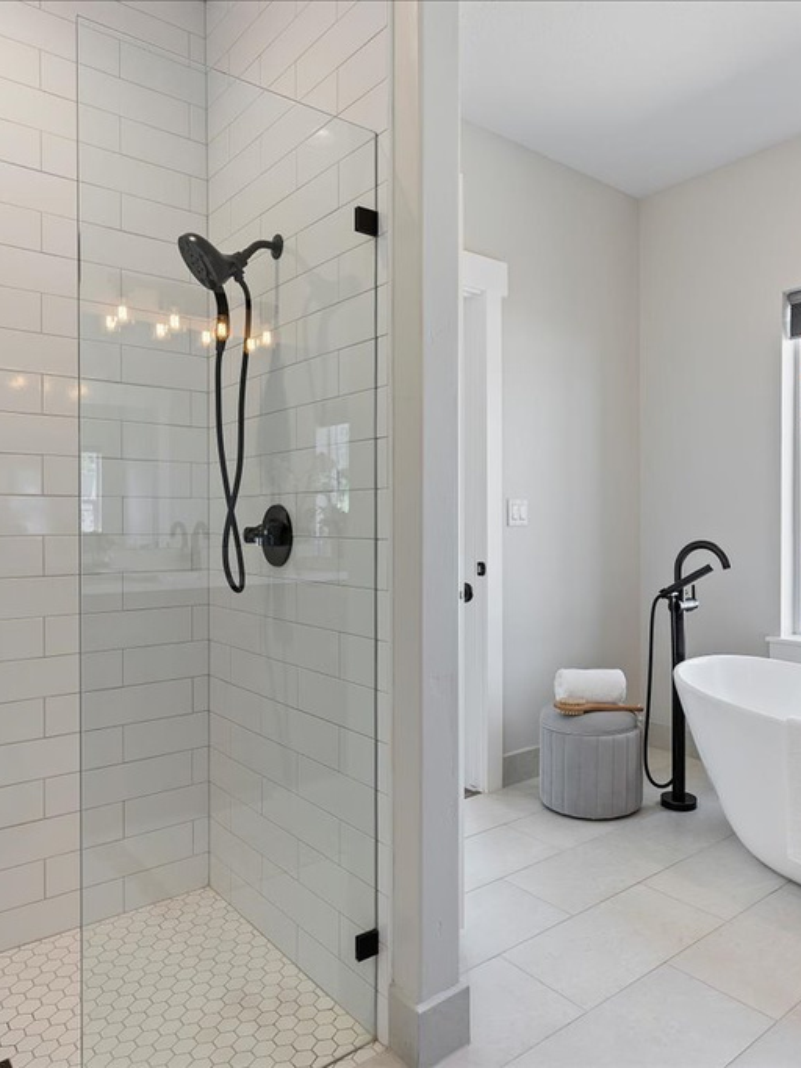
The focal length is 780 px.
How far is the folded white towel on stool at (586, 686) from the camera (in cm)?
321.9
